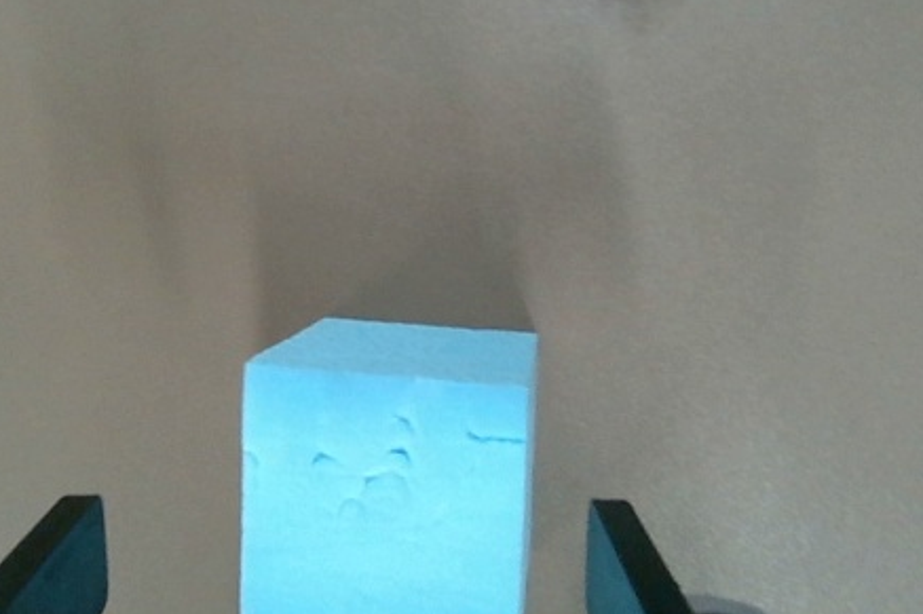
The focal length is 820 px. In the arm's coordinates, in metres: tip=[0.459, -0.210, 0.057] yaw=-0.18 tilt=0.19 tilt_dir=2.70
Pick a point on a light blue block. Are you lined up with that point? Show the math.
Light blue block: at (387, 429)
Spot straight below the gripper: (352, 535)
Error right in the image ≈ 0.008 m
Error up in the image ≈ 0.023 m
Image right, in the arm's axes = (cos(yaw), sin(yaw)) = (cos(-0.18), sin(-0.18)) = (0.984, -0.179)
Image up, in the arm's axes = (-sin(yaw), cos(yaw)) = (0.179, 0.984)
Move = error right × image right + error up × image up = 0.008 × (0.984, -0.179) + 0.023 × (0.179, 0.984) = (0.012, 0.021) m
Goal = tip + move = (0.459, -0.210) + (0.012, 0.021) = (0.471, -0.189) m
Distance to move = √(0.012² + 0.021²) = 0.024 m
Lined up (within 0.02 m)? 0.024 ≥ 0.02, so no
